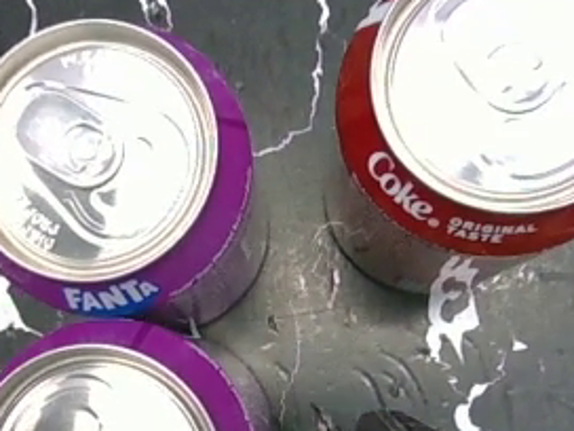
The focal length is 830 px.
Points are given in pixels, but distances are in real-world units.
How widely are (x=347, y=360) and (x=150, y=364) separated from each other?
0.123 metres

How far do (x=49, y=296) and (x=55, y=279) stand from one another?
0.038ft

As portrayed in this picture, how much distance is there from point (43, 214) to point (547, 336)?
0.173 m

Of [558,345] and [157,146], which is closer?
[157,146]

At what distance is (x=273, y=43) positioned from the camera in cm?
29.1

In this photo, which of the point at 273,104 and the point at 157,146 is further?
the point at 273,104

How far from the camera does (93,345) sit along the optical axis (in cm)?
16.2

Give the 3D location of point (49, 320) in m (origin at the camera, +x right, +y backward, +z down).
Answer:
(-0.081, -0.275, 0.035)

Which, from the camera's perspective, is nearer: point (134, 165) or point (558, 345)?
point (134, 165)

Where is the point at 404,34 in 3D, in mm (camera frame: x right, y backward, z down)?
(22, -171, -34)

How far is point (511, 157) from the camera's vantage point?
16.6 cm

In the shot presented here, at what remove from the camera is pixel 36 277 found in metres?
0.170

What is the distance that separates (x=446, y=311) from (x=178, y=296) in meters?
0.119

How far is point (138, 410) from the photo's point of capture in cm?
15.8

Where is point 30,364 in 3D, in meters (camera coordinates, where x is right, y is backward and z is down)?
(-0.052, -0.160, 0.030)

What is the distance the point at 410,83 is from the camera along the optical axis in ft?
0.555

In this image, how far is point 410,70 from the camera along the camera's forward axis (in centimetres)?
17.0

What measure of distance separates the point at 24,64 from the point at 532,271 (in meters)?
0.174

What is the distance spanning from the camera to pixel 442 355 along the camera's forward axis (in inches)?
10.71

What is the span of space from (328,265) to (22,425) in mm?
140

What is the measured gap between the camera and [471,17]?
17.0 centimetres
